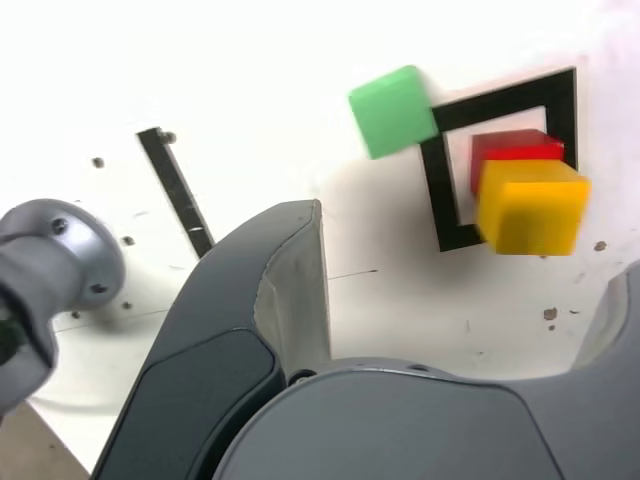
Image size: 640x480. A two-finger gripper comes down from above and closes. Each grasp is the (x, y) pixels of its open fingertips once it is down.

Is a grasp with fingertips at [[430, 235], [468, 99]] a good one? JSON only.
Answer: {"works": false, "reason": "misses"}

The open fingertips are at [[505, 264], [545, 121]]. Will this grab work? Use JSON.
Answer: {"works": true}

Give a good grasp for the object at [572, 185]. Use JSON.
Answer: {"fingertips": [[444, 202], [602, 185]]}

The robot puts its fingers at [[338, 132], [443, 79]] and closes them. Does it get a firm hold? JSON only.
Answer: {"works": true}

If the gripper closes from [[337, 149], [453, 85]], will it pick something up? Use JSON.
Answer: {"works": true}

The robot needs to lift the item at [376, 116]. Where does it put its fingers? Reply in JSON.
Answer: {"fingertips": [[343, 127], [438, 86]]}

